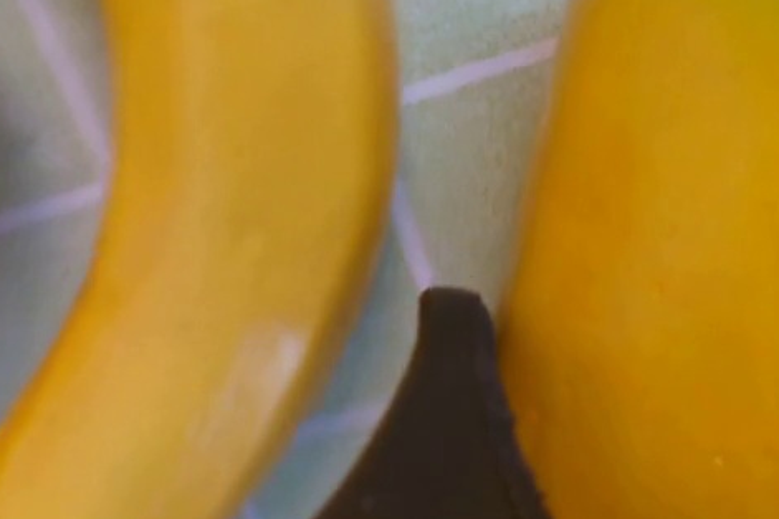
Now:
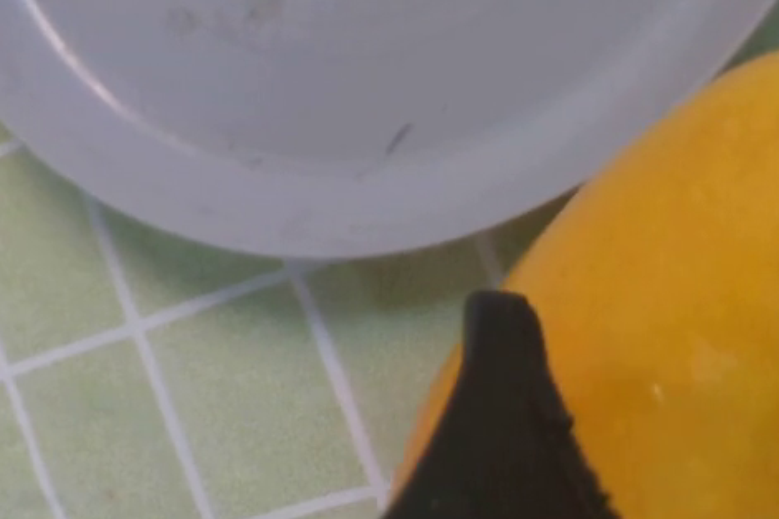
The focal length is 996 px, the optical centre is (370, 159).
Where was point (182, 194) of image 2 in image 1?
out of view
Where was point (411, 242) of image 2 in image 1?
out of view
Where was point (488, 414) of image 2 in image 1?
on the gripper
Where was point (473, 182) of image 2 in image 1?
out of view
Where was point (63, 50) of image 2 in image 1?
out of view
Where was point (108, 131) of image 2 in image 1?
out of view
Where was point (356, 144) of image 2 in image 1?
out of view
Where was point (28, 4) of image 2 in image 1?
out of view
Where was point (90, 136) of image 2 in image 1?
out of view
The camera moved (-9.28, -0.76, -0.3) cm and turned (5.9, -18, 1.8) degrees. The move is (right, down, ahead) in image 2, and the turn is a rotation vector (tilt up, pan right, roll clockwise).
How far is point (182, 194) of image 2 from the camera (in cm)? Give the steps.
Match in image 1: out of view, so can't triangulate
Depth by eye ≈ 21.3 cm
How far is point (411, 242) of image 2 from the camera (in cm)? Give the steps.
Match in image 1: out of view, so can't triangulate
Depth by eye ≈ 19.3 cm
